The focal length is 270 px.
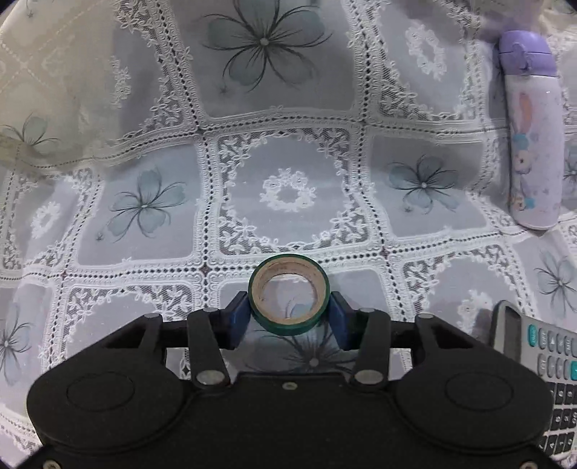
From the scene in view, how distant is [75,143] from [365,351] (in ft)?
0.915

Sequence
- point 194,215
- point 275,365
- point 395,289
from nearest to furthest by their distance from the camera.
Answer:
point 275,365
point 395,289
point 194,215

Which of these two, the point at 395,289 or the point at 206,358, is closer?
the point at 206,358

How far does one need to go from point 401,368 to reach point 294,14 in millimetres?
217

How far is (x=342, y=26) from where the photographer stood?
123 millimetres

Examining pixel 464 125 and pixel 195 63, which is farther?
pixel 464 125

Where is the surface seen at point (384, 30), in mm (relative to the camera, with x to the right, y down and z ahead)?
(61, -134, 130)

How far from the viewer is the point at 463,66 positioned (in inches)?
6.09

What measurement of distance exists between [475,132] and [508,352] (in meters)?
0.174

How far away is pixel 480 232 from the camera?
194mm

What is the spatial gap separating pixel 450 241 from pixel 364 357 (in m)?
0.164

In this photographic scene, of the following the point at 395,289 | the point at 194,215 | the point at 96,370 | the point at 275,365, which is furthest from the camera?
the point at 194,215

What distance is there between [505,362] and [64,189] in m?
0.343

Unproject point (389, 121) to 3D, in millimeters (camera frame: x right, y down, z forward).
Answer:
(71, -83, 174)

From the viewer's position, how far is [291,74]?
151 mm

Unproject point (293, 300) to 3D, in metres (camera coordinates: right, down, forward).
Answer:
(0.001, 0.041, 0.165)

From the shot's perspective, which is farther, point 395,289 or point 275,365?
point 395,289

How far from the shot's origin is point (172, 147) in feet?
0.662

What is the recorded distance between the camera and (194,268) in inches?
6.81

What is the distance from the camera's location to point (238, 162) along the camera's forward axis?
0.212m

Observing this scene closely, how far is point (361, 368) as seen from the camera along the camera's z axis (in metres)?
0.062

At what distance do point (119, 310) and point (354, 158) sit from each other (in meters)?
0.213

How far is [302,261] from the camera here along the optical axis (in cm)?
16.4
